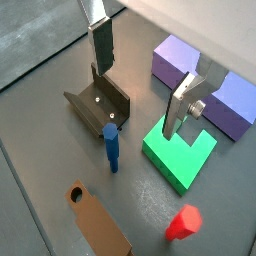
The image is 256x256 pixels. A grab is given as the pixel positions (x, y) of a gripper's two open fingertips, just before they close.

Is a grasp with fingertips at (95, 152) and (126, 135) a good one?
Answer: Yes

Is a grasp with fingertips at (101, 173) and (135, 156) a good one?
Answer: No

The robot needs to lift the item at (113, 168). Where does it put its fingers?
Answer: [[98, 148], [125, 142]]

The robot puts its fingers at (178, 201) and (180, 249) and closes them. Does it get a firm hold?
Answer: Yes

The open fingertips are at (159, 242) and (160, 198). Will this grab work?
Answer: No

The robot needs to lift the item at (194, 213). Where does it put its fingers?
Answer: [[173, 203], [194, 248]]

